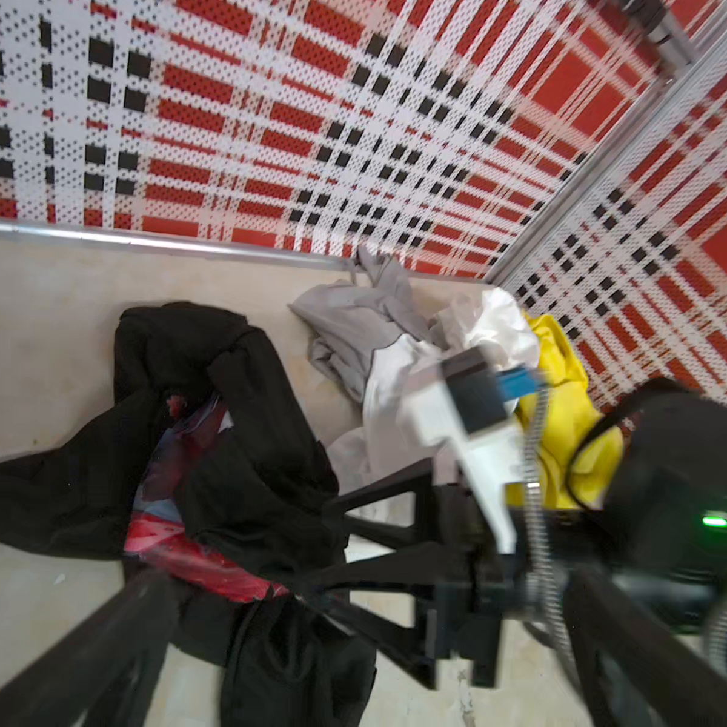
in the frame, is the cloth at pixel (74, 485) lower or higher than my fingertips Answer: higher
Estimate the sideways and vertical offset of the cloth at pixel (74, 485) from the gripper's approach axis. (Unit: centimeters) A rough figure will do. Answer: 22 centimeters left and 13 centimeters down
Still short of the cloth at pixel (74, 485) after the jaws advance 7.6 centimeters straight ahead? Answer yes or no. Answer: yes
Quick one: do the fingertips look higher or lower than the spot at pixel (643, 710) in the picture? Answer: higher
